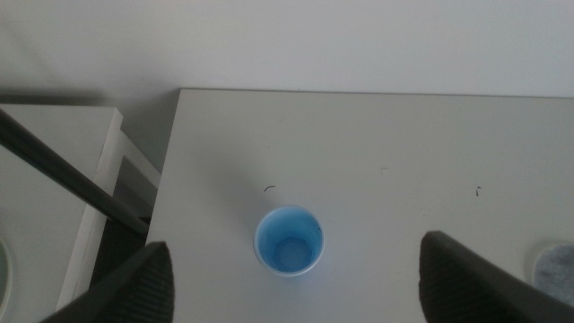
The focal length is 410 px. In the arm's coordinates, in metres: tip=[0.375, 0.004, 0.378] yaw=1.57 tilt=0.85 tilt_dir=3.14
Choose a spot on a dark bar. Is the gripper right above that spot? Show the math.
Dark bar: pixel (62, 175)
Where the gripper would land: below the image
Error right in the image ≈ -0.194 m
Error up in the image ≈ 0.127 m
Image right, in the arm's axes = (cos(yaw), sin(yaw)) = (cos(1.57), sin(1.57)) = (0.001, 1.000)
Image up, in the arm's axes = (-sin(yaw), cos(yaw)) = (-1.000, 0.001)
Move = error right × image right + error up × image up = -0.194 × (0.001, 1.000) + 0.127 × (-1.000, 0.001) = (-0.127, -0.194) m
Target = tip + move = (0.375, 0.004) + (-0.127, -0.194) = (0.248, -0.190) m
Distance to move = √((-0.127)² + (-0.194)²) = 0.232 m
Lined up (within 0.02 m)? 0.232 ≥ 0.02, so no
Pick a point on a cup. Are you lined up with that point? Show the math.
Cup: pixel (289, 241)
Where the gripper would land: below the image
Error right in the image ≈ -0.007 m
Error up in the image ≈ 0.114 m
Image right, in the arm's axes = (cos(yaw), sin(yaw)) = (cos(1.57), sin(1.57)) = (0.001, 1.000)
Image up, in the arm's axes = (-sin(yaw), cos(yaw)) = (-1.000, 0.001)
Move = error right × image right + error up × image up = -0.007 × (0.001, 1.000) + 0.114 × (-1.000, 0.001) = (-0.114, -0.007) m
Target = tip + move = (0.375, 0.004) + (-0.114, -0.007) = (0.261, -0.003) m
Distance to move = √((-0.114)² + (-0.007)²) = 0.114 m
Lined up (within 0.02 m)? 0.114 ≥ 0.02, so no
